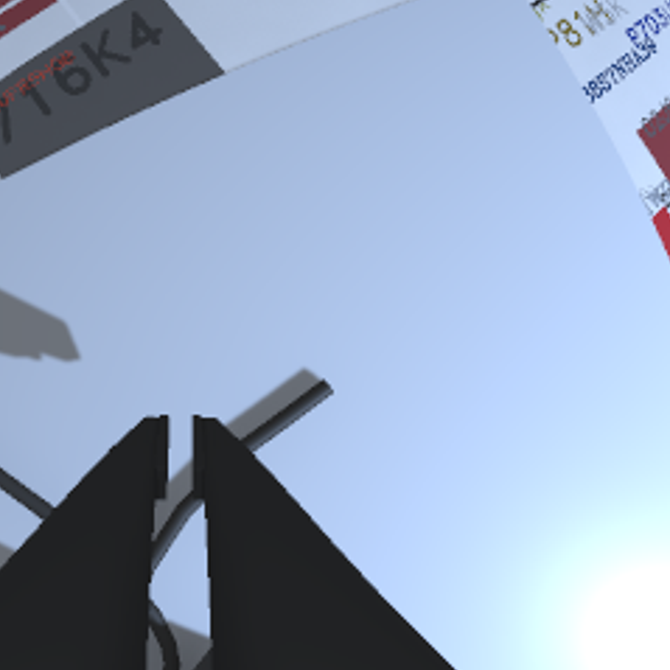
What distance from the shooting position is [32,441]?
0.171 metres

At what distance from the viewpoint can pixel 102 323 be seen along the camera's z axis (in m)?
0.177

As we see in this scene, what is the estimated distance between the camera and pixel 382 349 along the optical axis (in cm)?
19.3

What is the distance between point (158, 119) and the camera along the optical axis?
0.602 feet

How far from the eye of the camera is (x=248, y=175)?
188 millimetres

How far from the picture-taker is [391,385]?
0.632 ft

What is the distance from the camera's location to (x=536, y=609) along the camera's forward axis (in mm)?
199
